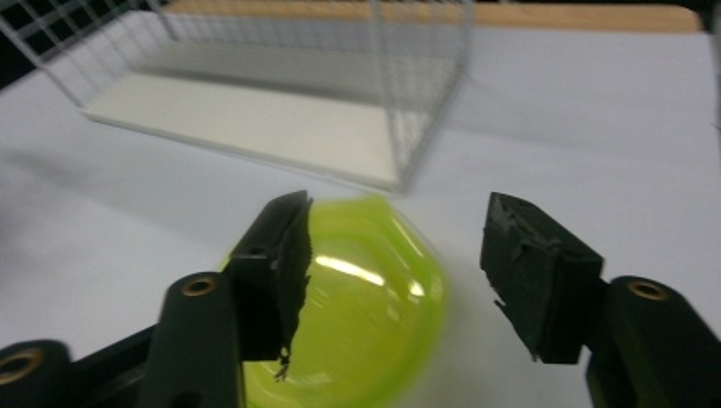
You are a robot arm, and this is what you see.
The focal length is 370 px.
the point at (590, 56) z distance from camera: 32.1 centimeters.
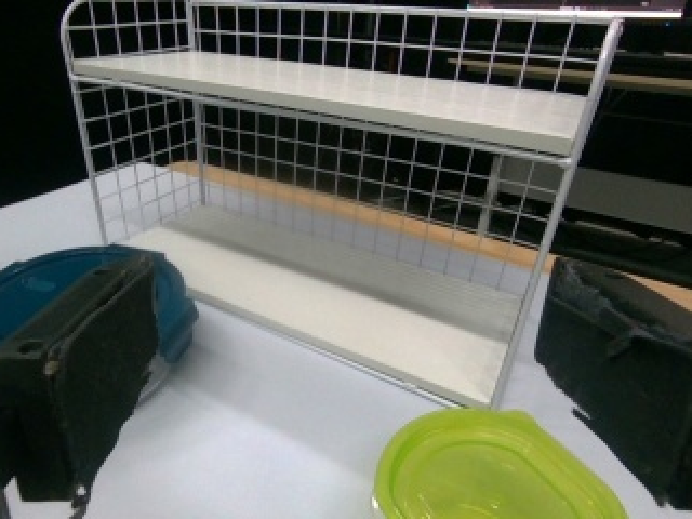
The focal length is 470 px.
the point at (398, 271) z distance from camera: 48.1 centimeters.
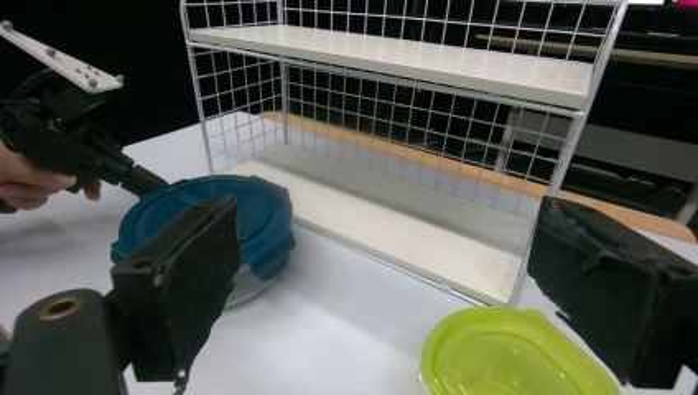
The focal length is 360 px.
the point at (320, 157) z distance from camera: 56.0 centimeters.
